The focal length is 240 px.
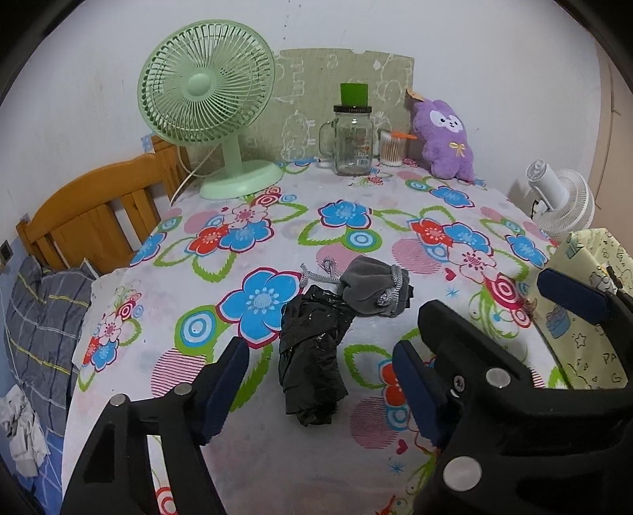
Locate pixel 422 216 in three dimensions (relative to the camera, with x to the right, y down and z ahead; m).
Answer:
(0.149, -0.087, 0.322)

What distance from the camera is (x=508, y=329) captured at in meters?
0.176

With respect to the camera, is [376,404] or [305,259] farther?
[305,259]

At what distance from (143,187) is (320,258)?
0.539 metres

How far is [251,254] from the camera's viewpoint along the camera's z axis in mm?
273

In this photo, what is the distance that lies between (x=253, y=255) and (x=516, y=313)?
0.296m

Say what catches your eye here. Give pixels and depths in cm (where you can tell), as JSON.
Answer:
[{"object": "grey velvet drawstring pouch", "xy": [372, 287], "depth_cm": 17.9}, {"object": "crumpled black plastic bag", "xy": [311, 356], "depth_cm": 14.4}, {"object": "purple plush rabbit", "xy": [447, 138], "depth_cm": 40.5}, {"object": "green desk fan", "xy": [206, 103], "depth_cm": 24.8}, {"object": "glass jar mug", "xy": [351, 138]}, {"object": "worktop", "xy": [356, 467], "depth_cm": 11.6}]

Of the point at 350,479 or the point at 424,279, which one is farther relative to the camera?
the point at 424,279

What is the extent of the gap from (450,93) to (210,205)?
0.631 metres

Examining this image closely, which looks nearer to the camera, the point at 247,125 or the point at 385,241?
the point at 385,241

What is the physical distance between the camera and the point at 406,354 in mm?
93

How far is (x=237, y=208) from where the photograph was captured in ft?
1.187

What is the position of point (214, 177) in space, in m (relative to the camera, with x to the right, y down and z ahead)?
(-0.213, -0.201, 0.433)

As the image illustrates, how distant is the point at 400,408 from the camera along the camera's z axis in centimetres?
14.3

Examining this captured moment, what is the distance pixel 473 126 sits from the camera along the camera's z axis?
482 millimetres

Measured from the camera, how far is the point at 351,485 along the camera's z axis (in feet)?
0.349

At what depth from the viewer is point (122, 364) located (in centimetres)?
16.4

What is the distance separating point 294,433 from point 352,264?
0.444 ft
